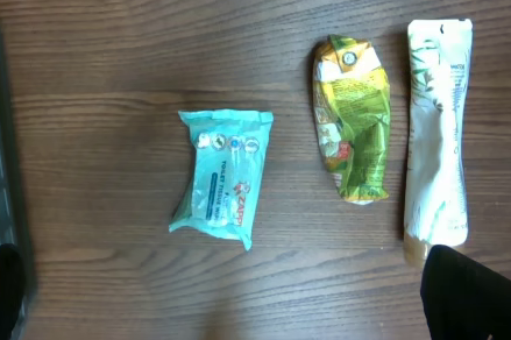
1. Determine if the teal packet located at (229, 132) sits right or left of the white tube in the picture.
left
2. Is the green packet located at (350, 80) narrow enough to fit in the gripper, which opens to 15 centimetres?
yes
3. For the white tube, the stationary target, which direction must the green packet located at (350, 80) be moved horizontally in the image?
right
